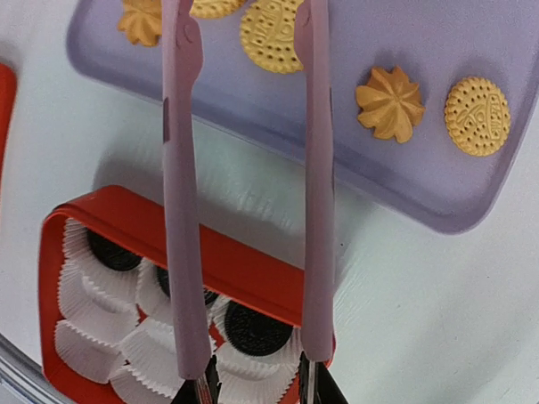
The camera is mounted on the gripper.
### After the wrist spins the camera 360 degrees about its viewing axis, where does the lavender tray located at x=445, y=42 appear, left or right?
Right

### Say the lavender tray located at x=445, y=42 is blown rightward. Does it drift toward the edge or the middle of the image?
The edge

